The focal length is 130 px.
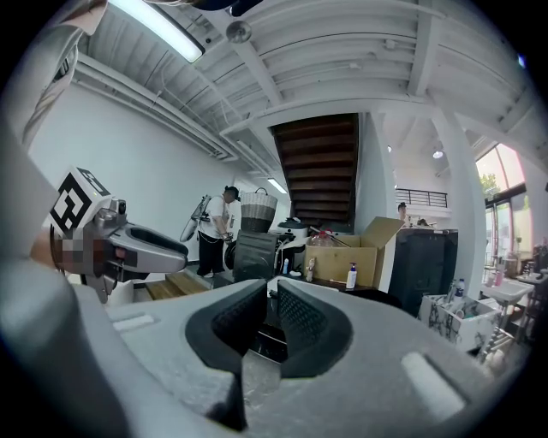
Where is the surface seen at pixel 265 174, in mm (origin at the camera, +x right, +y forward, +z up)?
(-187, 3342, 1084)

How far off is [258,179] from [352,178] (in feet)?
8.137

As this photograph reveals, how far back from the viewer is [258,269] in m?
1.012

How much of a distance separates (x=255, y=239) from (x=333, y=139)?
180.7cm

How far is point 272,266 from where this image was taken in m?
1.220

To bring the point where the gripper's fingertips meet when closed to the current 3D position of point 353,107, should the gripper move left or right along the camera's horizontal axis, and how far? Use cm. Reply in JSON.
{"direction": "right", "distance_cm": 94.7}

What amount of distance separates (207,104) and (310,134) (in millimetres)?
1639

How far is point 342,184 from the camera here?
2.165 meters

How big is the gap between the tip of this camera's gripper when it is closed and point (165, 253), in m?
0.116

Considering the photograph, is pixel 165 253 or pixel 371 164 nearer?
pixel 165 253

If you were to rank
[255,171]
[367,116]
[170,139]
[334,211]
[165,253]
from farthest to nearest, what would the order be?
[255,171], [334,211], [170,139], [367,116], [165,253]

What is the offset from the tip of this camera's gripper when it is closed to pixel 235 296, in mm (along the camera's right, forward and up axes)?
(-16, -34, 3)

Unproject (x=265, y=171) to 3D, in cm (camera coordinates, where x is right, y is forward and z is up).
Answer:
(-15.8, 321.2, 113.3)

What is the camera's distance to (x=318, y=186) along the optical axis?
234.9 centimetres

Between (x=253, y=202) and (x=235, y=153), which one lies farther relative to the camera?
(x=235, y=153)

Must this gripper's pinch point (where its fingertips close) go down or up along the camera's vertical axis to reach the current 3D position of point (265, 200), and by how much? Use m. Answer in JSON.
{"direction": "up", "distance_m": 0.213}

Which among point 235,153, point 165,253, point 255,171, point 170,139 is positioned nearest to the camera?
point 165,253

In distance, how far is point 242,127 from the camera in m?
1.723

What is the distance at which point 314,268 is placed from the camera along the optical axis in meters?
0.939

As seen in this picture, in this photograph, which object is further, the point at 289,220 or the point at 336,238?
the point at 289,220

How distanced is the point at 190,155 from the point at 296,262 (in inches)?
101.02

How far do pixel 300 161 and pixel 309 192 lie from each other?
0.745m

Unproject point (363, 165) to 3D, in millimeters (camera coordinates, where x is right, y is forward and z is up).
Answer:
(1490, 1786, 822)

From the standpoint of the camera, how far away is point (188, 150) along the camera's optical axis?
197.7 cm

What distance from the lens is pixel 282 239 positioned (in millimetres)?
1350

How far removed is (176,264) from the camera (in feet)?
0.408

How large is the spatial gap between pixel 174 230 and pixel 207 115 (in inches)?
78.52
